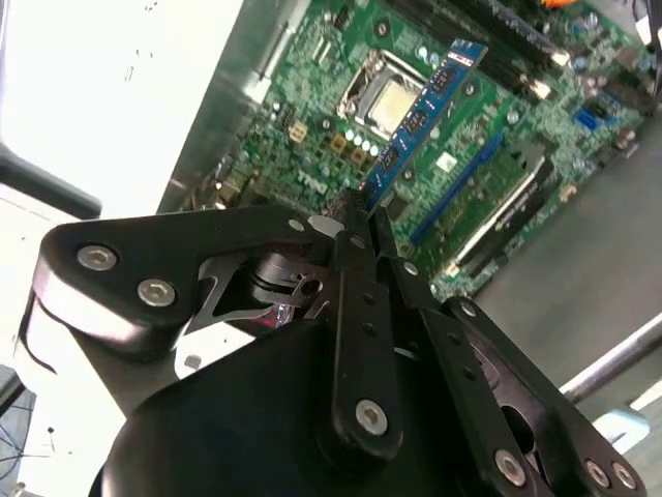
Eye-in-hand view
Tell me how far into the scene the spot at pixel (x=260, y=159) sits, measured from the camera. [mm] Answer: It's about 331 mm away.
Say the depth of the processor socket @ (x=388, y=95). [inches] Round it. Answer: 12 in from the camera.
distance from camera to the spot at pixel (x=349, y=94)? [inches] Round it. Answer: About 12 in from the camera.
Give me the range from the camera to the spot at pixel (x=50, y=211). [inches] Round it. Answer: Roughly 7 in.
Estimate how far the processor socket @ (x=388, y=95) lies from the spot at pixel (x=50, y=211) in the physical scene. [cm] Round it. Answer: The distance is about 22 cm.
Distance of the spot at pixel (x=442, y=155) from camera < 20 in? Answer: yes
